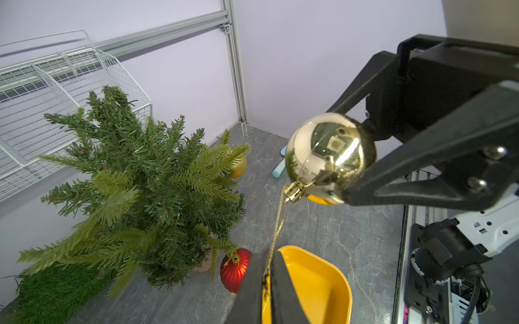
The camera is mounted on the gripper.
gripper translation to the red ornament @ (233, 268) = 4 cm left, 16 cm down, 11 cm forward
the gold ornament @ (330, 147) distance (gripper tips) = 7 cm
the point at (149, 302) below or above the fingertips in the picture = below
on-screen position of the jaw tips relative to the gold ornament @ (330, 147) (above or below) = below
